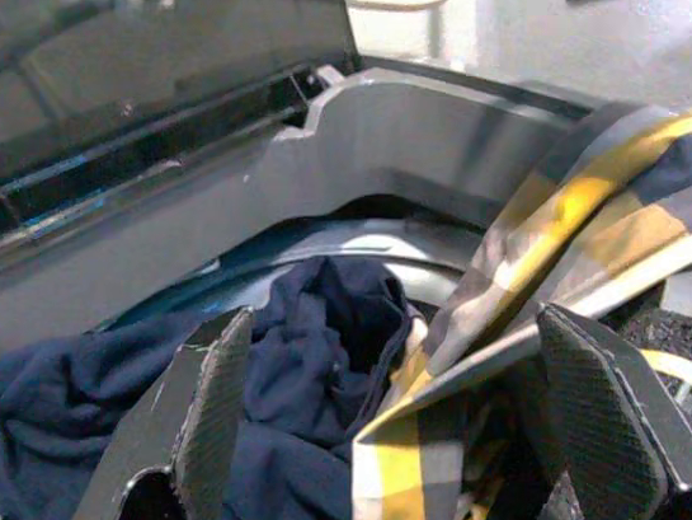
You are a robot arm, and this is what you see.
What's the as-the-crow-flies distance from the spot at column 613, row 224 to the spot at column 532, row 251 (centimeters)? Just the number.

5.0

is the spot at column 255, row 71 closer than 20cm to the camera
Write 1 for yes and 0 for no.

0

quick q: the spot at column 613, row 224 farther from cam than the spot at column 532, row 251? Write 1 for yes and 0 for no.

0

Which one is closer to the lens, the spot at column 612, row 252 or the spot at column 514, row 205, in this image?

spot at column 612, row 252

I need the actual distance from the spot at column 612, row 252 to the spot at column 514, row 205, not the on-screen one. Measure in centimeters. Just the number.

9.4

